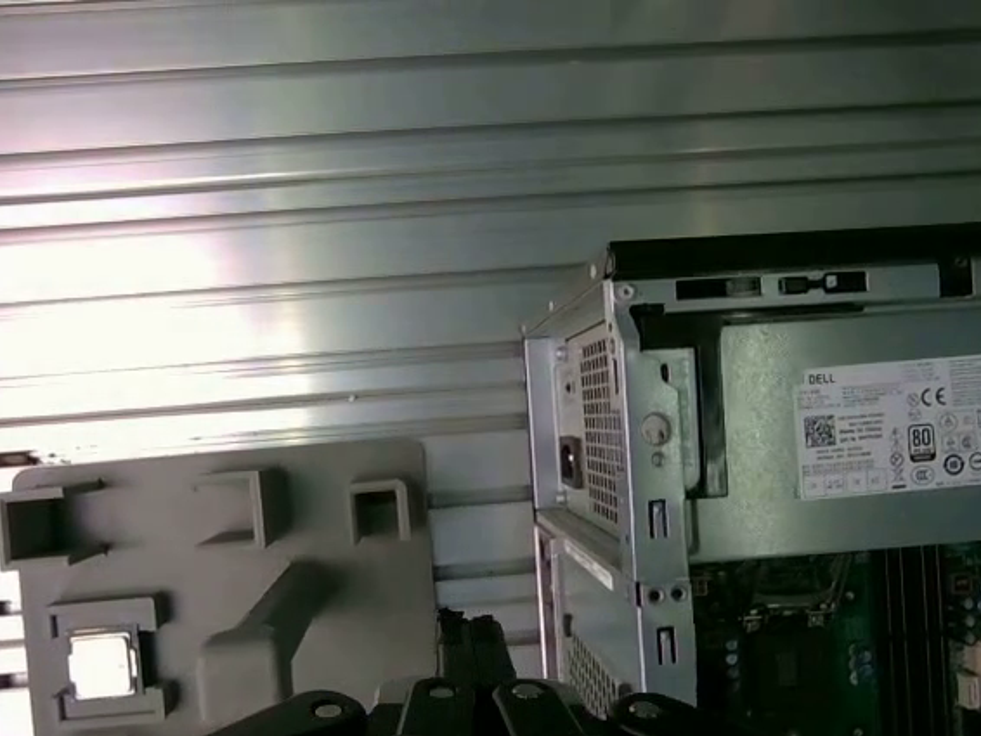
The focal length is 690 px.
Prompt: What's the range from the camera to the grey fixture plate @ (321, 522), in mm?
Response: 367 mm

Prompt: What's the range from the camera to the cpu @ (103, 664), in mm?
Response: 350 mm

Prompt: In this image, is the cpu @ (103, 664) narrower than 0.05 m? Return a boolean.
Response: True

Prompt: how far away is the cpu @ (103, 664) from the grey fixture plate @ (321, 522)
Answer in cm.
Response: 13.2 cm

